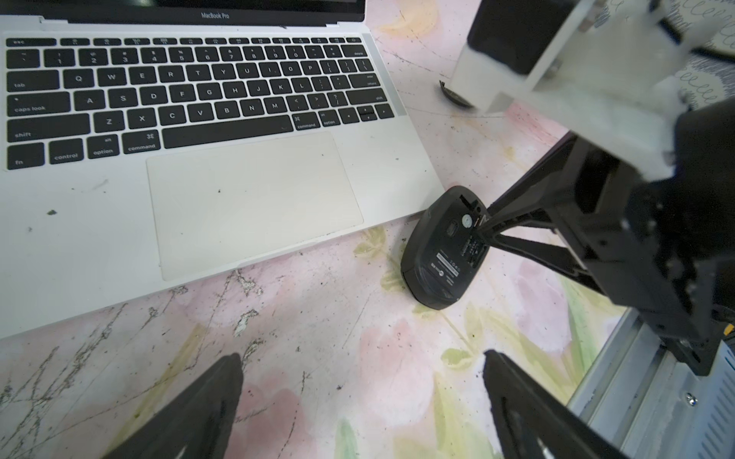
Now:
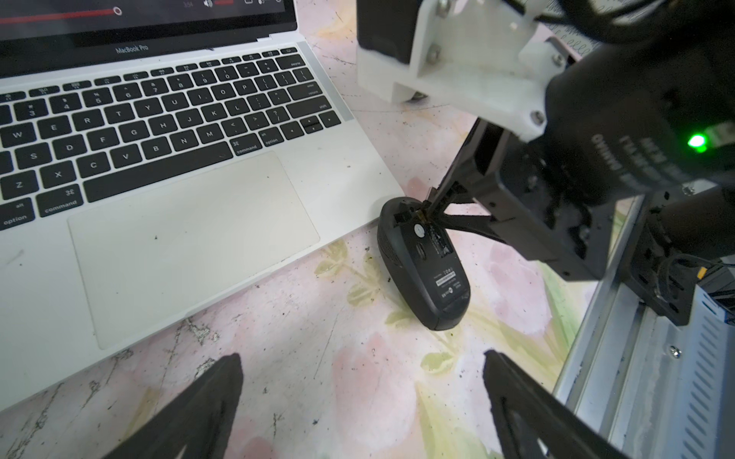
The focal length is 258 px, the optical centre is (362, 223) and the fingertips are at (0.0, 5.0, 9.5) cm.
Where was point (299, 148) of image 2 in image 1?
[354, 134]
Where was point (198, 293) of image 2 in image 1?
[249, 249]
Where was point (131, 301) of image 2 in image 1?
[192, 243]
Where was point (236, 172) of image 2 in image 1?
[294, 145]
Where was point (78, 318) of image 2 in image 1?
[146, 249]
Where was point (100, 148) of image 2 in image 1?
[179, 101]
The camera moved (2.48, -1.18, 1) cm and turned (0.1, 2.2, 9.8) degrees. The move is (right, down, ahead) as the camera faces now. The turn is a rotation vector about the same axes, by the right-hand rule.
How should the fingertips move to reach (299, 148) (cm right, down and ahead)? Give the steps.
In image 1: (354, 134)
Lens distortion: small
Without the rotation = (354, 134) rotated by (-0.1, -2.2, -9.8) degrees = (329, 138)
Disparity in x = 329 − 299 = 30 px
Pixels from centre = 329 − 362 = -33 px
Depth = (focal length × move right − pixels from centre × move ahead) ÷ disparity = (258 × 2.48 − (-33) × 1) ÷ 30 = (639.84 − (-33)) ÷ 30 = 672.84 ÷ 30 = 22.4 cm
Right of the camera ≈ -5.4 cm
Down from the camera ≈ -6.0 cm
From the fingertips = (right, down, depth) − fingertips = (-5.4, -6.0, 22.4) − (0.0, 5.0, 9.5) = (-5.4, -11.0, 12.9) cm
Between the fingers? no
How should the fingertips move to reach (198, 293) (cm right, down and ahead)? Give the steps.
In image 1: (249, 249)
Lens distortion: small
Without the rotation = (249, 249) rotated by (-0.1, -2.2, -9.8) degrees = (243, 270)
Disparity in x = 243 − 198 = 45 px
Pixels from centre = 243 − 362 = -119 px
Depth = (focal length × move right − pixels from centre × move ahead) ÷ disparity = (258 × 2.48 − (-119) × 1) ÷ 45 = (639.84 − (-119)) ÷ 45 = 758.84 ÷ 45 = 16.9 cm
Right of the camera ≈ -10.7 cm
Down from the camera ≈ 4.3 cm
From the fingertips = (right, down, depth) − fingertips = (-10.7, 4.3, 16.9) − (0.0, 5.0, 9.5) = (-10.7, -0.7, 7.4) cm
Between the fingers? no
